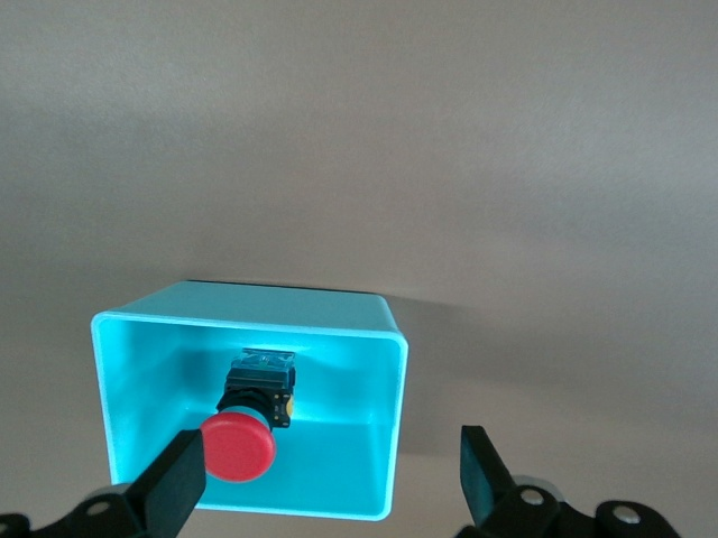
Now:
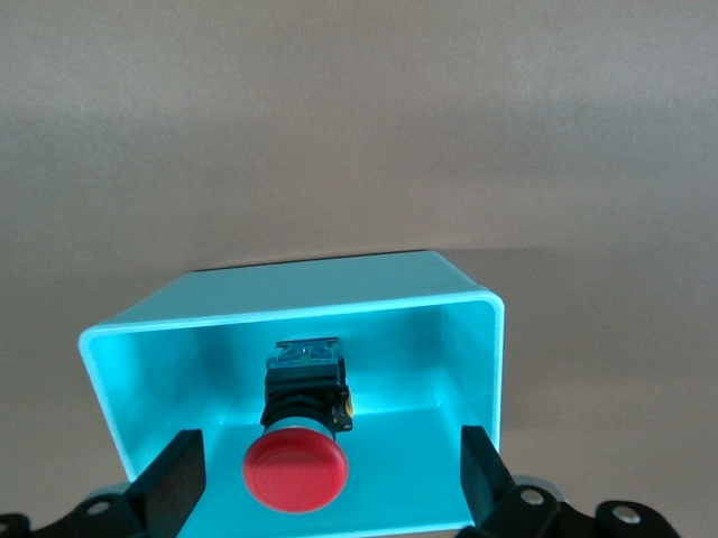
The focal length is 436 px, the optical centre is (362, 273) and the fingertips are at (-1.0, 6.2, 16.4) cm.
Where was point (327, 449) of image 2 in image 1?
[262, 434]
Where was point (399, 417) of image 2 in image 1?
[334, 427]
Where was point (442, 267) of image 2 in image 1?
[379, 309]
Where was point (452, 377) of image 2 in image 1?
[378, 401]
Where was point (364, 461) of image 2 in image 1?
[297, 455]
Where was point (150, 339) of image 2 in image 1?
[144, 329]
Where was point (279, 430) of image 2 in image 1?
[229, 414]
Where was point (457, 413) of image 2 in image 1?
[379, 431]
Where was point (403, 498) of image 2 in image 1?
[321, 490]
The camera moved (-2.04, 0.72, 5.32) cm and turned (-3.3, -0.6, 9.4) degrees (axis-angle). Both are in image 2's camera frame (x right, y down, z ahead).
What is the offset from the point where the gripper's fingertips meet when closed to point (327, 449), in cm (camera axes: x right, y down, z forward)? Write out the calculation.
In image 1: (262, 434)
Lens distortion: small
Without the rotation = (262, 434) rotated by (3.3, 0.6, -9.4) degrees = (294, 419)
Shift in x = 294 − 327 = -33 px
Pixels from centre = 294 − 362 = -68 px
Depth = (focal length × move right − pixels from centre × move ahead) ÷ shift = (436 × (-2.04) − (-68) × 5.32) ÷ (-33) = (-889.44 − (-361.76)) ÷ (-33) = -527.68 ÷ (-33) = 16.0 cm
Right of the camera = (x − centre x) × depth ÷ focal length = (327 − 362) × 16.0 ÷ 436 = -1.3 cm
Down from the camera = (y − centre y) × depth ÷ focal length = (449 − 273) × 16.0 ÷ 436 = 6.5 cm
Offset = (right, down, depth) − fingertips = (-1.3, 6.5, 16.0) − (-1.0, 6.2, 16.4) = (-0.3, 0.3, -0.4) cm
Would the fingertips close on that exact spot? yes
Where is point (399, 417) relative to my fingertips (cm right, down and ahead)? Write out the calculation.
In image 1: (334, 427)
Lens distortion: small
Without the rotation = (334, 427) rotated by (3.3, 0.6, -9.4) degrees = (362, 401)
Shift in x = 362 − 399 = -37 px
Pixels from centre = 362 − 362 = 0 px
Depth = (focal length × move right − pixels from centre × move ahead) ÷ shift = (436 × (-2.04) − 0 × 5.32) ÷ (-37) = (-889.44 − 0) ÷ (-37) = -889.44 ÷ (-37) = 24.0 cm
Right of the camera = (x − centre x) × depth ÷ focal length = (399 − 362) × 24.0 ÷ 436 = 2.0 cm
Down from the camera = (y − centre y) × depth ÷ focal length = (417 − 273) × 24.0 ÷ 436 = 7.9 cm
Offset = (right, down, depth) − fingertips = (2.0, 7.9, 24.0) − (-1.0, 6.2, 16.4) = (3.0, 1.7, 7.6) cm
Would the fingertips close on that exact spot? no
